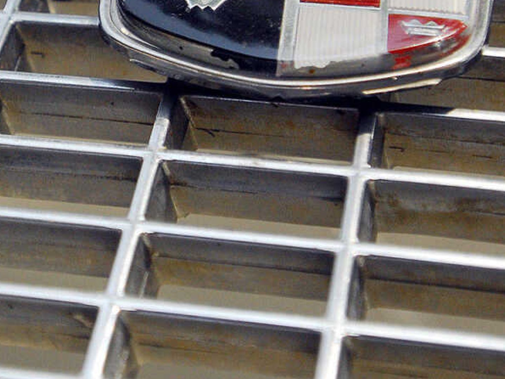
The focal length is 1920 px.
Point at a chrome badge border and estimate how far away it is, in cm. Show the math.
Location: (297, 83)
Opposite edges: (99, 4), (489, 15)
Size in the image = √((489 − 99)² + (15 − 4)²) = 390 px
True size ≈ 6.4 cm
Distance from the camera = focal length × true size ÷ size in the image = 1920 × 6.4 ÷ 390 = 31.5 cm
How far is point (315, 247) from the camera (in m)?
0.296
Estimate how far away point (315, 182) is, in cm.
30.6
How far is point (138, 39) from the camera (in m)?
0.322
